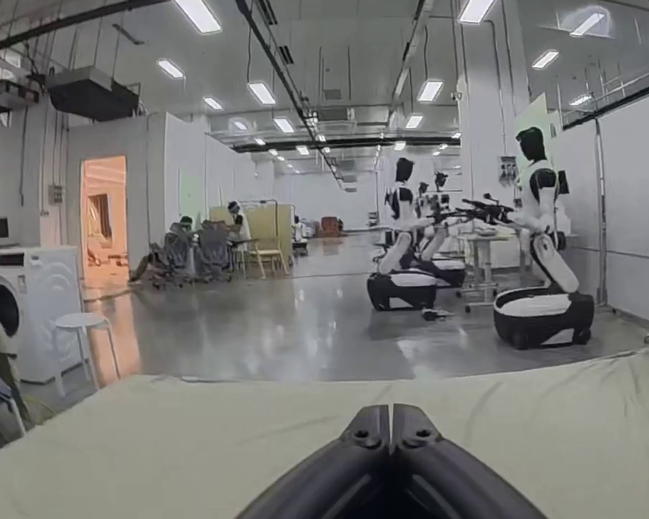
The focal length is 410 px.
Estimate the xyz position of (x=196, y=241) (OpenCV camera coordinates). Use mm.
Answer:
(-2133, -281, 6566)

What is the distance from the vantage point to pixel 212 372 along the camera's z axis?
2.708 m

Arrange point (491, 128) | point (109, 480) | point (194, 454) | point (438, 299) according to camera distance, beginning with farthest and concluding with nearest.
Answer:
1. point (491, 128)
2. point (438, 299)
3. point (194, 454)
4. point (109, 480)

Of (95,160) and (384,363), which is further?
(95,160)

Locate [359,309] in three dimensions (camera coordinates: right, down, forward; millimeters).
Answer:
(386, 555, 4494)

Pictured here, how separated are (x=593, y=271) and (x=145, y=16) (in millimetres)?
8791

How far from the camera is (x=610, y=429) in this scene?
26.02 inches

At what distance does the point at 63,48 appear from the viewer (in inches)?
248.03

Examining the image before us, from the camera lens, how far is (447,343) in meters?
2.937

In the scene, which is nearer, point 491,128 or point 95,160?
point 491,128

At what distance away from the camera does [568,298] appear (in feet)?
8.067

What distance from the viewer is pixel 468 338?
3.025 metres

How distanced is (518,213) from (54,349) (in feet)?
9.812

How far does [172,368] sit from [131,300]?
3.284 meters

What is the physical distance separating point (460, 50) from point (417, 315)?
4.773 m

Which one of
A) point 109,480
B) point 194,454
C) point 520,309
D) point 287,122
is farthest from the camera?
point 287,122

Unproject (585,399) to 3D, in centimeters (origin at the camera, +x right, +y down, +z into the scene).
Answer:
(62.6, 36.0, 81.9)

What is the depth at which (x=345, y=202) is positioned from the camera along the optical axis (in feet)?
28.572

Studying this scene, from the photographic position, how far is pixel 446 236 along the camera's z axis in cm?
521.9

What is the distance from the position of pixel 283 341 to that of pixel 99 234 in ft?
20.348

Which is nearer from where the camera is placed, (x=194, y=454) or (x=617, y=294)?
(x=194, y=454)

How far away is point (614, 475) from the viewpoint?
0.514 metres

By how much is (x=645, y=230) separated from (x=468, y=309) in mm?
1920
